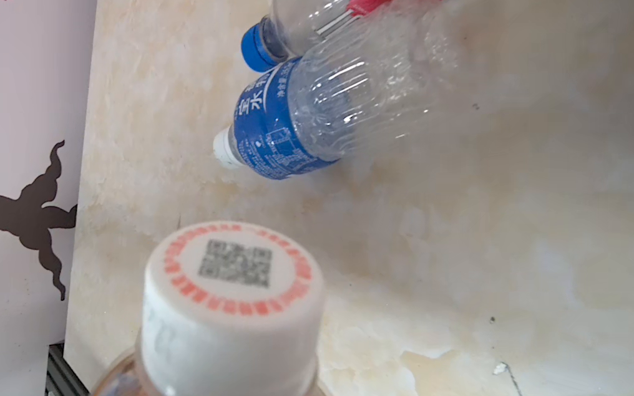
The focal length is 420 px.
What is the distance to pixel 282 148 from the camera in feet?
0.818

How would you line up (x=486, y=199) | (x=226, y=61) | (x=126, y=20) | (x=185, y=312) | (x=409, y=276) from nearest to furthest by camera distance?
(x=185, y=312) → (x=486, y=199) → (x=409, y=276) → (x=226, y=61) → (x=126, y=20)

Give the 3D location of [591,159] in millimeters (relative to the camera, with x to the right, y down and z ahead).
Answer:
(111, -15, 213)

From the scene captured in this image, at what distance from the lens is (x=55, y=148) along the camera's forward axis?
60.4cm

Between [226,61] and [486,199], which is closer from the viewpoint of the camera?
[486,199]

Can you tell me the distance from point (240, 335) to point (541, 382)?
196 mm

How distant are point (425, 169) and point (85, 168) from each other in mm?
508

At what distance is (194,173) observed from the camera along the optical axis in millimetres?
392

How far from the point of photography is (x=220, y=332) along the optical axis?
0.203 feet

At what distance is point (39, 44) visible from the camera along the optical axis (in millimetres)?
571

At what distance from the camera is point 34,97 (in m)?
0.571

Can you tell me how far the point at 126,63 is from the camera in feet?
1.634

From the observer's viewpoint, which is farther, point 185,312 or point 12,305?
point 12,305

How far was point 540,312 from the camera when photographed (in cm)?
21.9

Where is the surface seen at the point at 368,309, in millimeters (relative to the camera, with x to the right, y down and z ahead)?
(28, 64, 271)

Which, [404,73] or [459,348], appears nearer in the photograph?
[404,73]

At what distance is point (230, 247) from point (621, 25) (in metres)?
0.205

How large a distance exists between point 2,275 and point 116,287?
0.822ft

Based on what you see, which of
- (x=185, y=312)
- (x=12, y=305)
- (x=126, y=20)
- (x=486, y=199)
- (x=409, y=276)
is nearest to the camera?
(x=185, y=312)

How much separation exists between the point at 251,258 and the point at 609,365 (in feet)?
0.614

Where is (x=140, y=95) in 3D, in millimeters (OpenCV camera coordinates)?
(-211, -116, 469)

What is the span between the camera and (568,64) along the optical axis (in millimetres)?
220

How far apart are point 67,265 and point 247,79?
0.507m
